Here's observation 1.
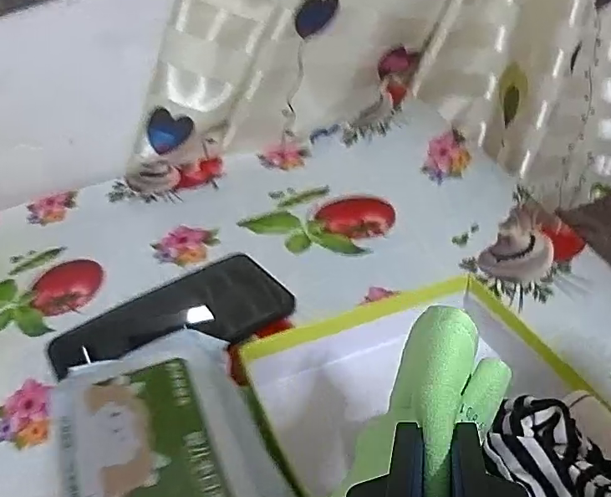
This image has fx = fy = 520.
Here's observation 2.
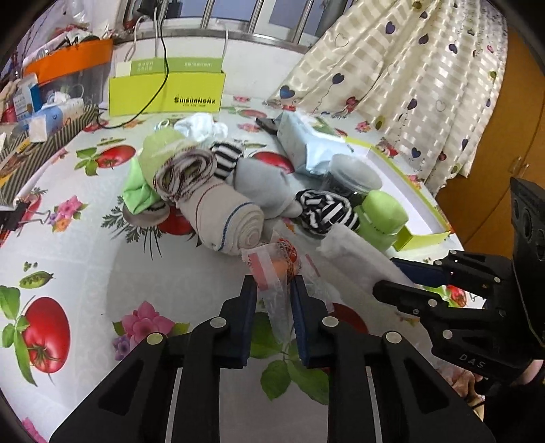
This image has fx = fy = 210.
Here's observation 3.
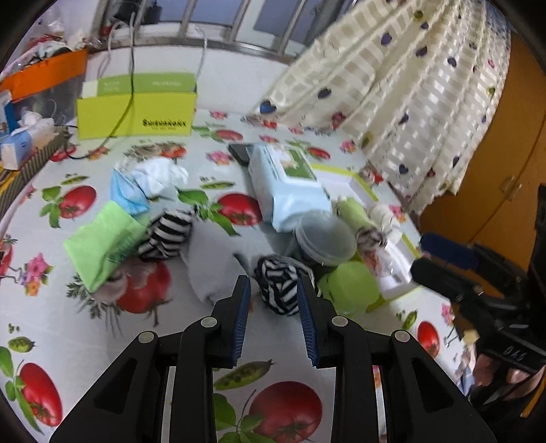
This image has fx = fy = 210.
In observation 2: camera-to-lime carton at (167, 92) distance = 34 centimetres
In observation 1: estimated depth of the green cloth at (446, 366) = 13 centimetres
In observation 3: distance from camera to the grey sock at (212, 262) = 17 centimetres
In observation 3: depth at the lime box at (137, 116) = 31 centimetres
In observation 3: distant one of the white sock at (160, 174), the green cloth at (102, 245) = the white sock
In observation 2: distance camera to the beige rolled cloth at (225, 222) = 14 centimetres
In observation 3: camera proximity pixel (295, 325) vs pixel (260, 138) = pixel (295, 325)
